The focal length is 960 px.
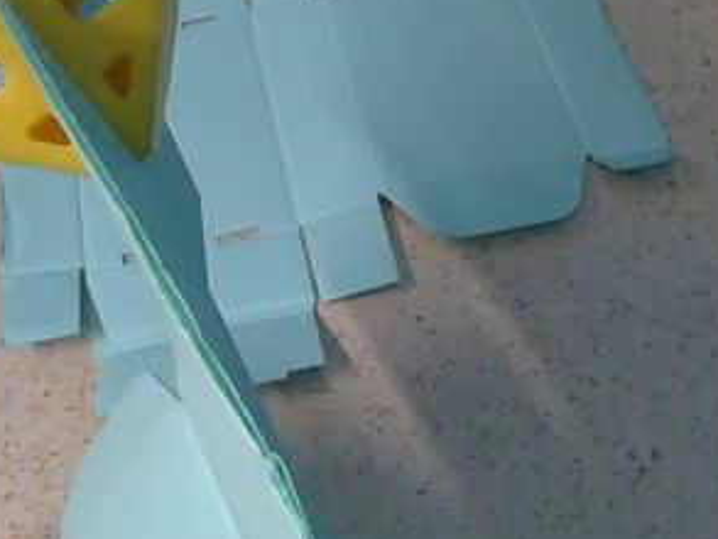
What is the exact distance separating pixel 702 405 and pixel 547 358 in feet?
0.21

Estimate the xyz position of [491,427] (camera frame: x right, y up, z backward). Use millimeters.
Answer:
(53, -64, -389)

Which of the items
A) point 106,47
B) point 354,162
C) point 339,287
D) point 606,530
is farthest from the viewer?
point 354,162

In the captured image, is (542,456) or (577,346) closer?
(542,456)

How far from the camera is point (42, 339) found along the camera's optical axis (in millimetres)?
415

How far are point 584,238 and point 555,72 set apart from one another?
9.8 cm

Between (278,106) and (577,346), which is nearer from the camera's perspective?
(577,346)

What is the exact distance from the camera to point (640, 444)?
38.2 centimetres

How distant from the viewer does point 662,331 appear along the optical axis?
0.41 m

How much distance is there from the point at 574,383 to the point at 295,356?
116 millimetres

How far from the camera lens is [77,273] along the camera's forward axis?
17.08 inches

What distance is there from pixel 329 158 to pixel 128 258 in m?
0.11

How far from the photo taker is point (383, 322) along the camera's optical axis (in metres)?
0.42

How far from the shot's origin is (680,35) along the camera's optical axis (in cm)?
49.8

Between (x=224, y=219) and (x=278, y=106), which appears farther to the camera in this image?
(x=278, y=106)

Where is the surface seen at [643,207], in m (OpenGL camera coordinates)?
(0.129, 0.028, -0.443)

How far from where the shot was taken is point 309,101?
1.575ft

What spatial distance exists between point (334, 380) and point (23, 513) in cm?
13.6

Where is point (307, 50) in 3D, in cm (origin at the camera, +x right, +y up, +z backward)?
(-2.7, 11.4, -49.9)

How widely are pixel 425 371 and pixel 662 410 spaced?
0.10 metres

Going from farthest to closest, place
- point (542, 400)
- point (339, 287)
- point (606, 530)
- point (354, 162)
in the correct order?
point (354, 162) → point (339, 287) → point (542, 400) → point (606, 530)

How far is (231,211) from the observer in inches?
17.75

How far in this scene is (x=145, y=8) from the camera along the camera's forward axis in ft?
0.45
